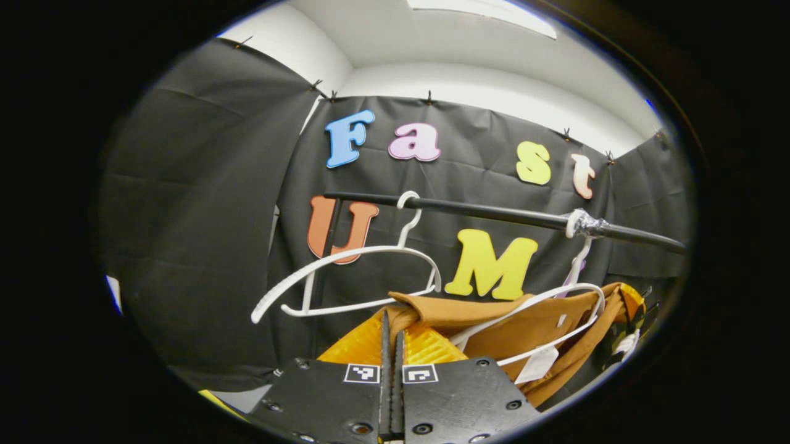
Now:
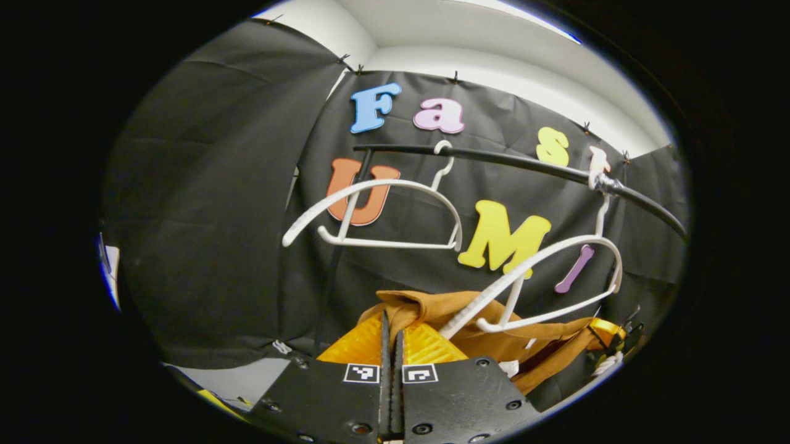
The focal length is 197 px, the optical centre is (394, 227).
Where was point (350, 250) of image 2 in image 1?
[333, 286]
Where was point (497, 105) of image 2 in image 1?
[473, 123]
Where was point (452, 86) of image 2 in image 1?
[426, 107]
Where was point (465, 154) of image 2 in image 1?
[431, 206]
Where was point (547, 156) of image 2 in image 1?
[528, 173]
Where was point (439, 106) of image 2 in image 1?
[414, 132]
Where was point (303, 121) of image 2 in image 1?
[278, 157]
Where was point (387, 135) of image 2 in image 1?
[363, 168]
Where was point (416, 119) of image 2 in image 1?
[391, 149]
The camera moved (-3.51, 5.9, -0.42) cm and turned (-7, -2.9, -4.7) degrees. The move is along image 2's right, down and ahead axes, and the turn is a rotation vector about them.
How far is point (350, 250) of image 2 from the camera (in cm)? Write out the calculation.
Same point in image 1: (333, 286)
Lens distortion: too large to triangulate
Depth by eye ≈ 78.6 cm
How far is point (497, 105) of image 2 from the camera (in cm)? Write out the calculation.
Same point in image 1: (473, 123)
Lens distortion: too large to triangulate
Depth by eye ≈ 64.1 cm
